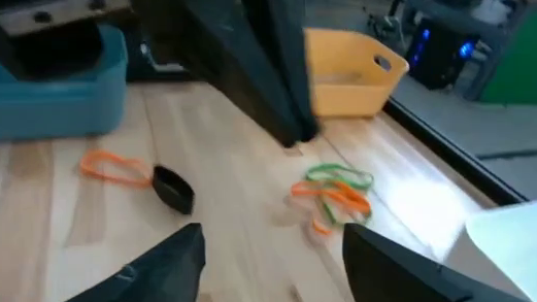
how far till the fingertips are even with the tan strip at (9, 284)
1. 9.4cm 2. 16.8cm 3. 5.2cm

1

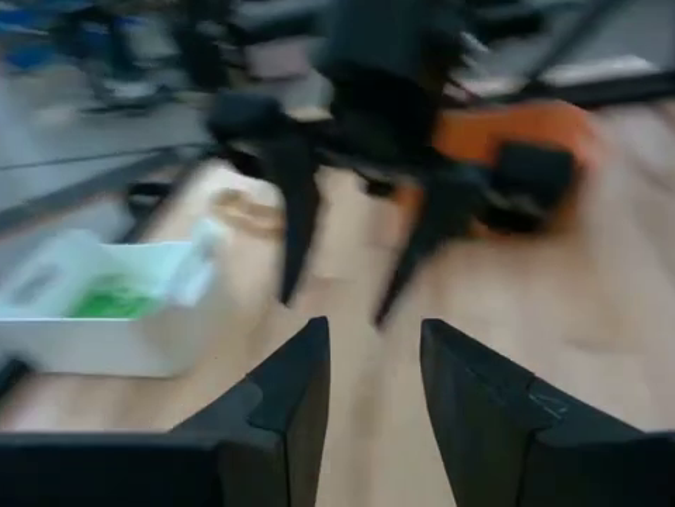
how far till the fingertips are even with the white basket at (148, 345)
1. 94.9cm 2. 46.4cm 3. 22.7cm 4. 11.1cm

3

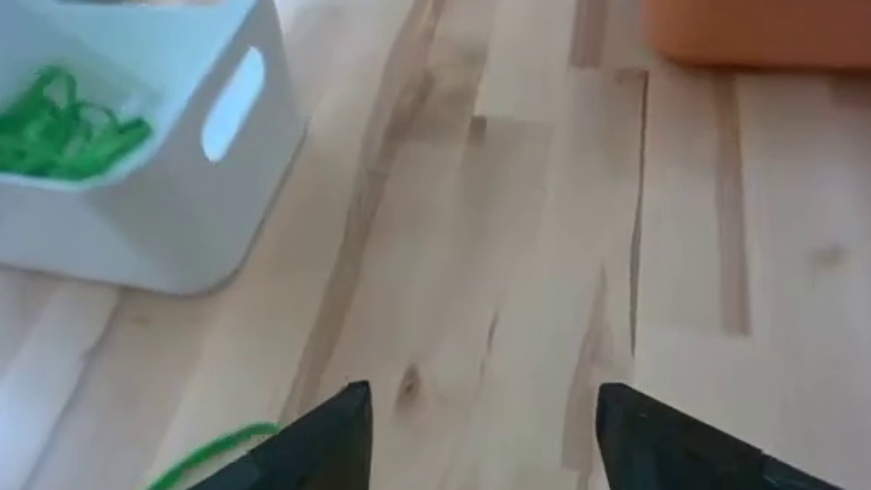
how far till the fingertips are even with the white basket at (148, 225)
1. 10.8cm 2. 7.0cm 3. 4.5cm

1

